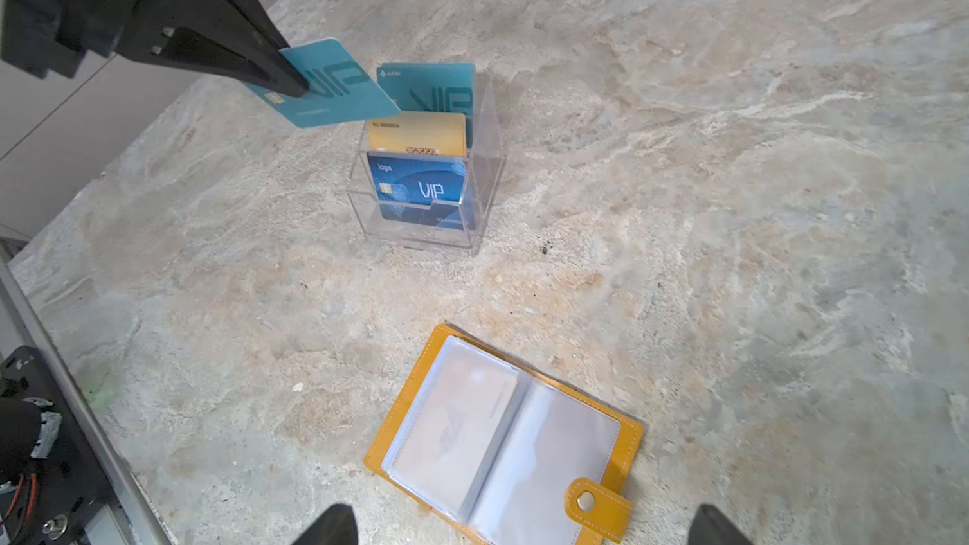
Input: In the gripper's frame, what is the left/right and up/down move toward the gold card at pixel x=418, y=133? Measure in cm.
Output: 7.1 left, 3.2 up
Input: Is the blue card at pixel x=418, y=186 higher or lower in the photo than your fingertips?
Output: higher
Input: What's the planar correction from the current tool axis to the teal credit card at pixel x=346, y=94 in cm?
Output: 9.2 left, 6.6 up
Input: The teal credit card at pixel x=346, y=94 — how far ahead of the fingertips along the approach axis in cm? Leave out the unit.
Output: 20.4
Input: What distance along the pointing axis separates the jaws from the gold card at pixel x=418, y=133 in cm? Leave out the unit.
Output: 29.5
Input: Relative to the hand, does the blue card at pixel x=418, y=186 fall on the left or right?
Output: left
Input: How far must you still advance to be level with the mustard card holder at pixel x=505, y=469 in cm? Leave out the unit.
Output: 13.5
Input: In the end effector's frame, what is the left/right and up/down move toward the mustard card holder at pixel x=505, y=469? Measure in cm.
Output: 0.2 left, 13.6 down
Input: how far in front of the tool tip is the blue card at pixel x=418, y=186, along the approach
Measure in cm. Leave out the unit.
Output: 28.2
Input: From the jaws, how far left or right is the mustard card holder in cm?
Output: 0.2 left
